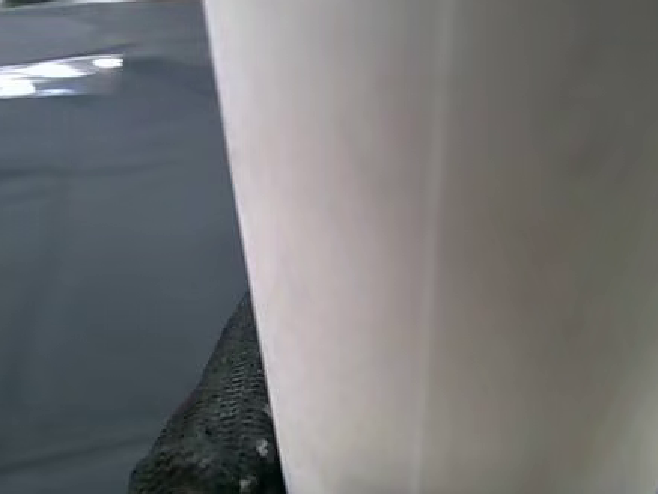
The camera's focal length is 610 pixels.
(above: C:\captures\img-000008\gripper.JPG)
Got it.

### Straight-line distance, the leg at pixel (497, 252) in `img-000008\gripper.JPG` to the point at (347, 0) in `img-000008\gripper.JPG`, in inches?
Roughly 0.9 inches.

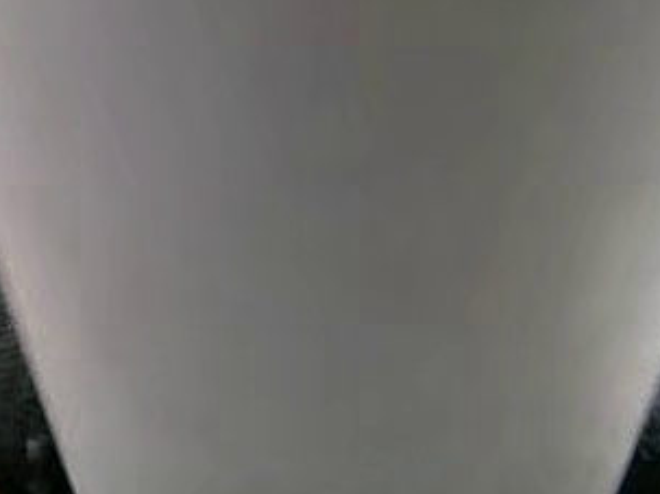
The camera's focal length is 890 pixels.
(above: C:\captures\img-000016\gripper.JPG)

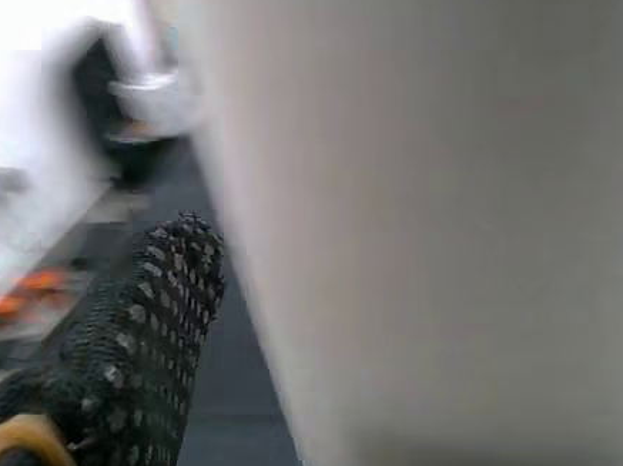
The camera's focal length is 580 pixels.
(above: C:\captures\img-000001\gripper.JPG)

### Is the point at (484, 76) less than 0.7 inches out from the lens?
No.

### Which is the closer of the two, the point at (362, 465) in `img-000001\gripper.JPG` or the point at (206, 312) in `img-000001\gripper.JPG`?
The point at (362, 465) in `img-000001\gripper.JPG`.

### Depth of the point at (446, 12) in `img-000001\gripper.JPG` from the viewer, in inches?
Roughly 1.6 inches.

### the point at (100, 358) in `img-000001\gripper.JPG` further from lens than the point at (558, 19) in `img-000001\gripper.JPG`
Yes.

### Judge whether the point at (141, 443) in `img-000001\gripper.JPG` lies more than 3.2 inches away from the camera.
No.

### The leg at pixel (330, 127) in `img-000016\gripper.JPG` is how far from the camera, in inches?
Roughly 1.7 inches.

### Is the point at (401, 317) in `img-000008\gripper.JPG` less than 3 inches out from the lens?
Yes.

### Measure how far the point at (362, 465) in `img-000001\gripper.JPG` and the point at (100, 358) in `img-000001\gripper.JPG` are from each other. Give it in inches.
Roughly 1.2 inches.

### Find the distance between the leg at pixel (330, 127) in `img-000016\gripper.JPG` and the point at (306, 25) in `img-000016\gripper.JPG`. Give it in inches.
Roughly 0.2 inches.

